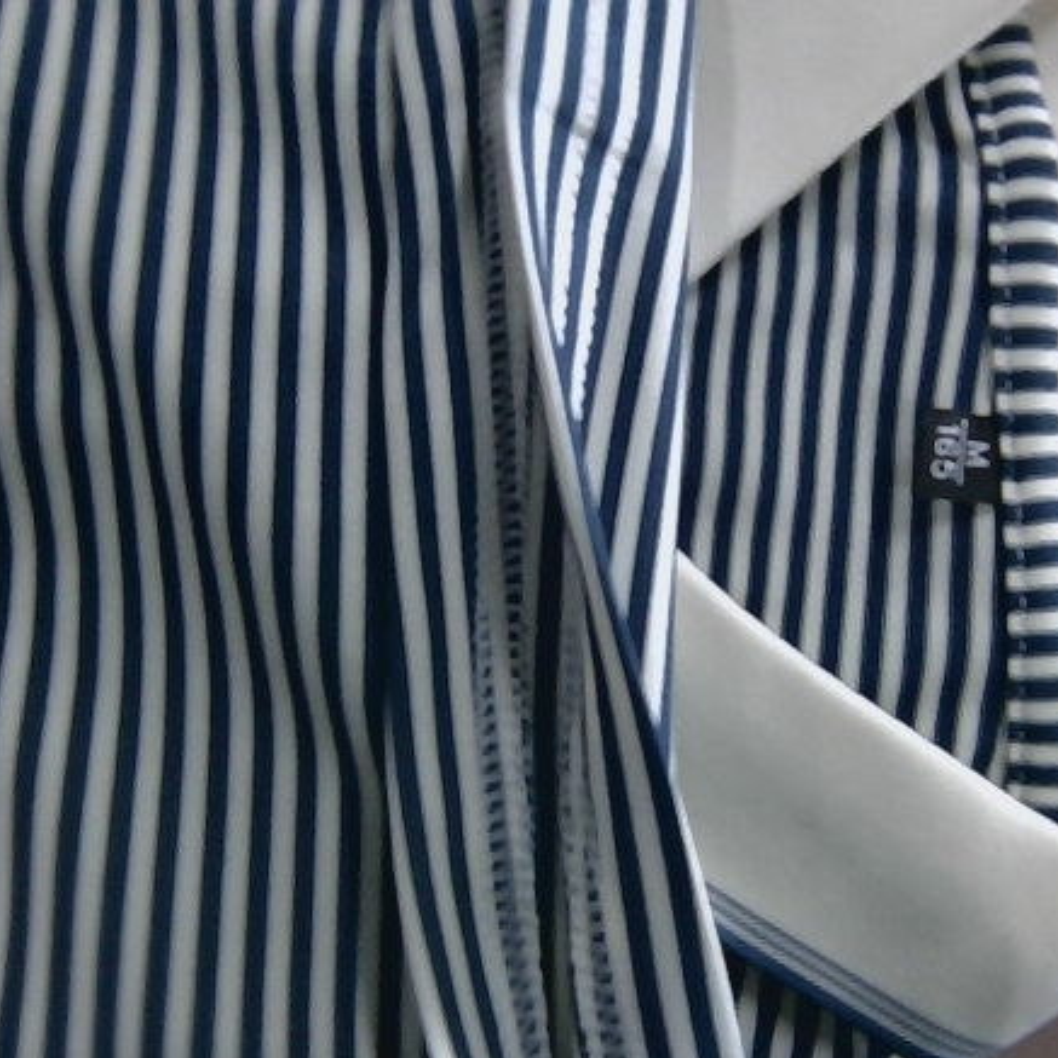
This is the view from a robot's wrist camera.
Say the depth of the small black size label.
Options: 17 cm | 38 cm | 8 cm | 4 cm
17 cm

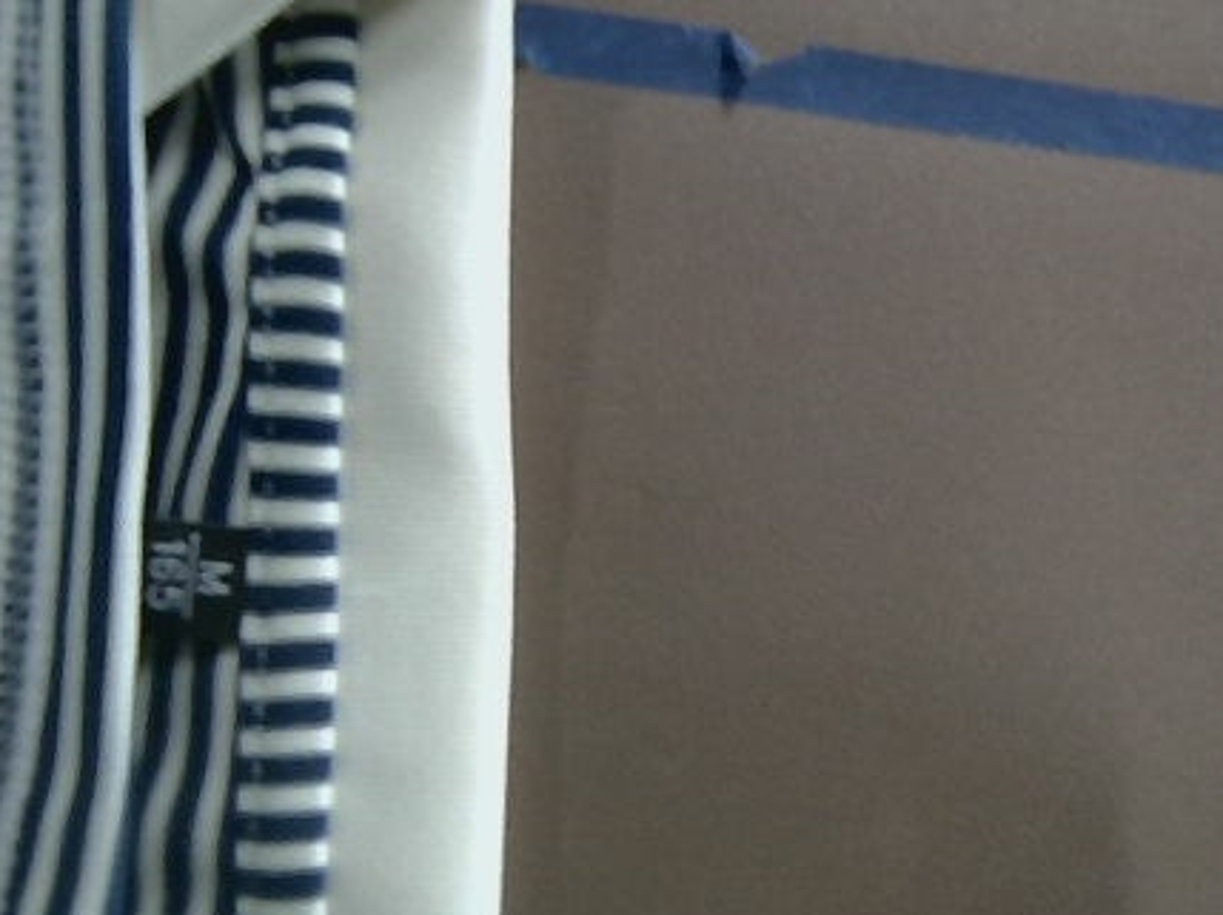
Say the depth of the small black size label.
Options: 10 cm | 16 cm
16 cm

